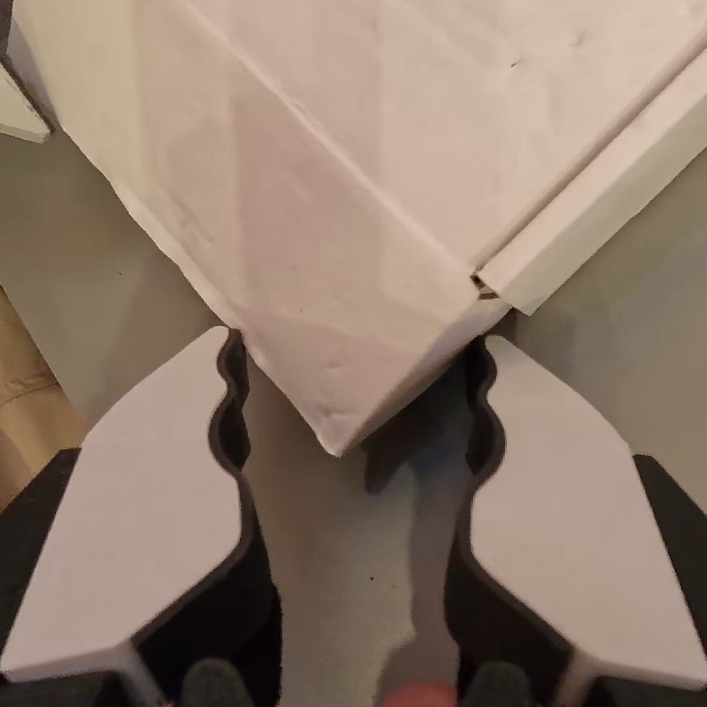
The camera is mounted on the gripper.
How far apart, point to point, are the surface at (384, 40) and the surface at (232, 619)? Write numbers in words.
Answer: Ninety-eight millimetres.
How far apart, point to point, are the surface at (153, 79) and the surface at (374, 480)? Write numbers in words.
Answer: One hundred fifteen millimetres.
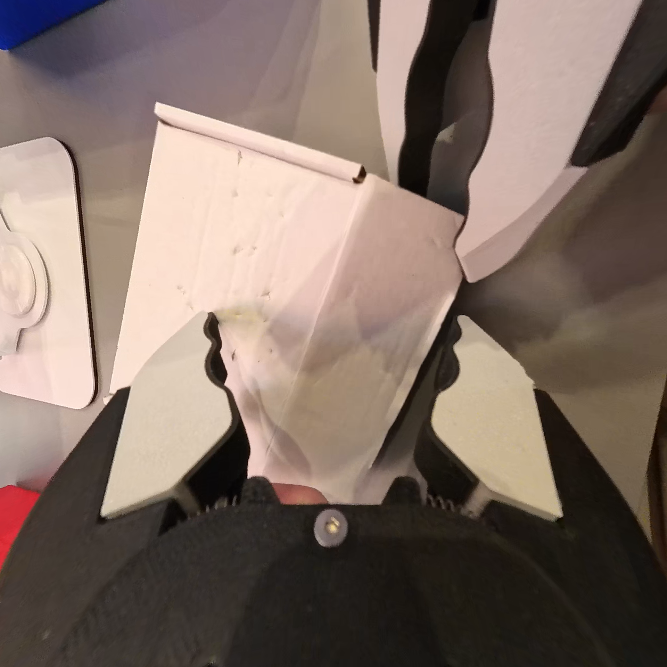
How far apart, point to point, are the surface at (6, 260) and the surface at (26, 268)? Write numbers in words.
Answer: Twenty-nine millimetres.
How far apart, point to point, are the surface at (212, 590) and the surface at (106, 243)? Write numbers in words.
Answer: Two hundred sixty-five millimetres.
